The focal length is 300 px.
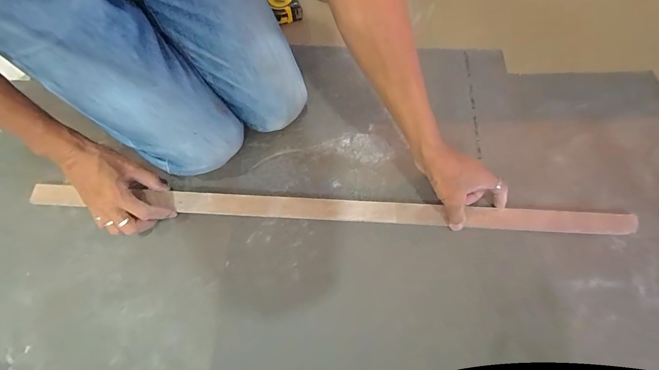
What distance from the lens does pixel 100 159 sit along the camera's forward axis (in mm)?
390

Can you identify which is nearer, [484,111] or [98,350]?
[98,350]

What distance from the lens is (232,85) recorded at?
1.359ft

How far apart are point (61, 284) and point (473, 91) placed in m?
0.730

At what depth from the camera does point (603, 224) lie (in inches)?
17.84

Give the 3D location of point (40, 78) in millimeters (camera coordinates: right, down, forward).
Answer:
(-322, -119, 333)

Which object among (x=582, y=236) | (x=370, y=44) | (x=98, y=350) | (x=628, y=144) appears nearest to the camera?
(x=370, y=44)

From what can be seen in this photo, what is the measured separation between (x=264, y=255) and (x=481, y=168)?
0.334m

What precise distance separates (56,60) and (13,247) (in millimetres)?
326

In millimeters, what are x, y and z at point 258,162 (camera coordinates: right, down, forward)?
(-117, -36, 490)

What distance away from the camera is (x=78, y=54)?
321 mm

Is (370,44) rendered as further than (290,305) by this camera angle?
No

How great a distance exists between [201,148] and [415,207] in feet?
1.055

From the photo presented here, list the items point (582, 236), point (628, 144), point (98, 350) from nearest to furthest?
1. point (98, 350)
2. point (582, 236)
3. point (628, 144)

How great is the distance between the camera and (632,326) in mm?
405

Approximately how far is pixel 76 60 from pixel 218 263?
0.971 feet

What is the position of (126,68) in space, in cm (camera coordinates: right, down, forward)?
(-23.4, -13.4, 34.3)

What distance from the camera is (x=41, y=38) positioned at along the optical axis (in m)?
0.303

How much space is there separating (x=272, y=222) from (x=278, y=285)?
92 mm

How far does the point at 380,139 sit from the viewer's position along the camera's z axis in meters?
0.511

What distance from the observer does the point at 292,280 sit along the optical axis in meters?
0.427

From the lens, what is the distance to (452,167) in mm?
385

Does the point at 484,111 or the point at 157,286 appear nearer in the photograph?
the point at 157,286
